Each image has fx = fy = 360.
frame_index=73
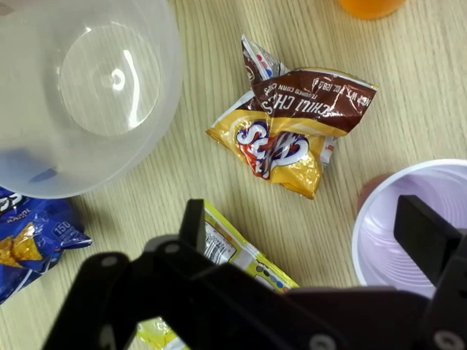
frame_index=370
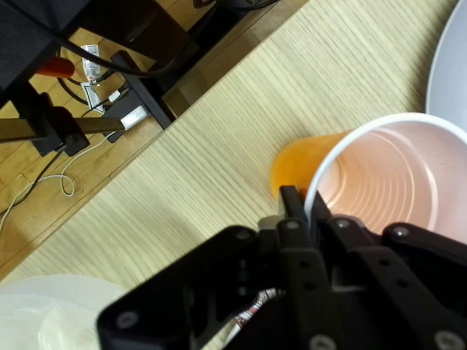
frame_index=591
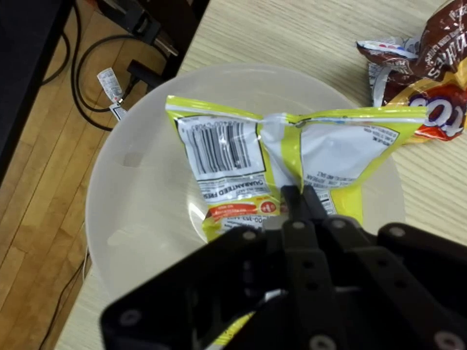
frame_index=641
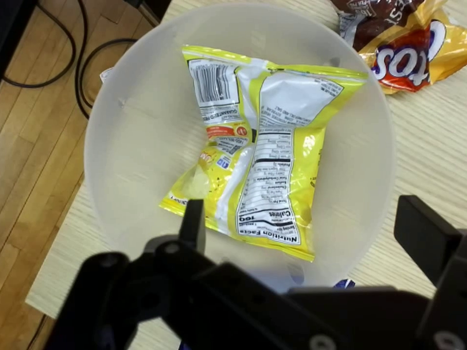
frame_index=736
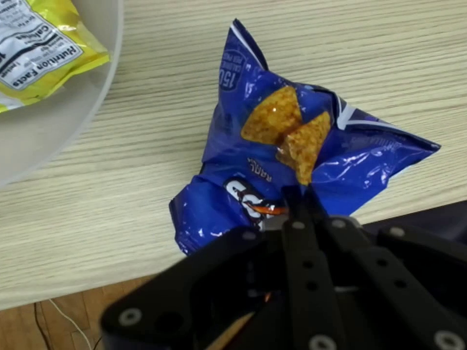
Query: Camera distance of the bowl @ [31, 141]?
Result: 0.225 m
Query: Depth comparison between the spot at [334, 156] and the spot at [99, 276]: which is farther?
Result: the spot at [99, 276]
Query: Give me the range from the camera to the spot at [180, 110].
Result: 0.286 m
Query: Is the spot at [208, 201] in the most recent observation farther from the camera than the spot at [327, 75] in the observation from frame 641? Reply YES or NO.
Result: NO
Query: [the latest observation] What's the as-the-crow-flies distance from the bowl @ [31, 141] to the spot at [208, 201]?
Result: 0.136 m
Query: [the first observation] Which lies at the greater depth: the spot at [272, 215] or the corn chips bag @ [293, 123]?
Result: the spot at [272, 215]
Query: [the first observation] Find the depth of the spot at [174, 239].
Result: 0.121 m
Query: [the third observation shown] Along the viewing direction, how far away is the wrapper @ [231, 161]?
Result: 0.173 m
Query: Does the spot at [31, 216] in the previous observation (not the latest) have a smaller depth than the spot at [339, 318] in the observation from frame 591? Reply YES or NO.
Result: NO
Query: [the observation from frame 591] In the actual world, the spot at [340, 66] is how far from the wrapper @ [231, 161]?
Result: 0.174 m
